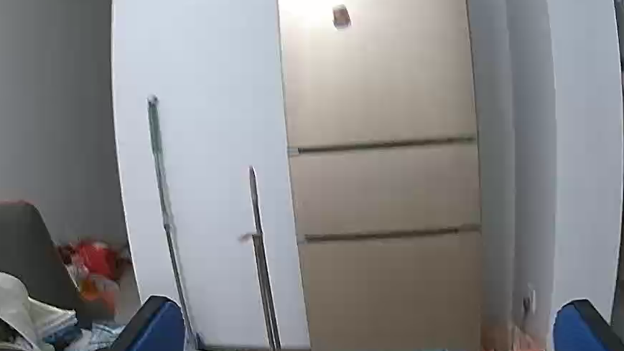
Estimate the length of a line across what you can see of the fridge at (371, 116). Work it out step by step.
Physical span ≈ 50.8 cm
Endpoints: (286, 122), (474, 109)
Span in the image = √((474 - 286)² + (122 - 109)²) = 188 px
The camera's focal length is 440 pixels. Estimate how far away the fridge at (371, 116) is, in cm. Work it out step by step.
Depth = focal length · physical span / span in the image = 440 · 50.8 / 188 = 118.9 cm
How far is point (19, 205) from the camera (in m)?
0.923
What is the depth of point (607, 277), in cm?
126.4
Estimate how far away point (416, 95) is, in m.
1.155
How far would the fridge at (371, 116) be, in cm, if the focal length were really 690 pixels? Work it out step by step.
Depth = focal length · physical span / span in the image = 690 · 50.8 / 188 = 186.4 cm
